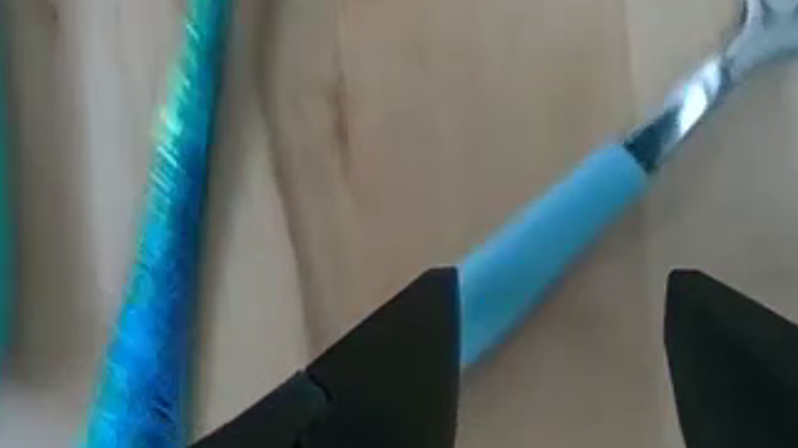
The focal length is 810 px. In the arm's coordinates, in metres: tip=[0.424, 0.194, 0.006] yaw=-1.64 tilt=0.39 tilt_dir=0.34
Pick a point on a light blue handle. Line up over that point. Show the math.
Light blue handle: pixel (550, 240)
Spot straight below the gripper: (571, 291)
Offset right in the picture ≈ -0.003 m
Offset up in the picture ≈ 0.008 m
Picture right, in the arm's axes = (cos(yaw), sin(yaw)) = (cos(-1.64), sin(-1.64)) = (-0.069, -0.998)
Picture up, in the arm's axes = (-sin(yaw), cos(yaw)) = (0.998, -0.069)
Move = offset right × picture right + offset up × picture up = -0.003 × (-0.069, -0.998) + 0.008 × (0.998, -0.069) = (0.008, 0.002) m
New position = tip + move = (0.424, 0.194) + (0.008, 0.002) = (0.432, 0.196) m
Length of the move = √(0.008² + 0.002²) = 0.008 m
Lined up already (within 0.02 m)? 0.008 < 0.02, so yes
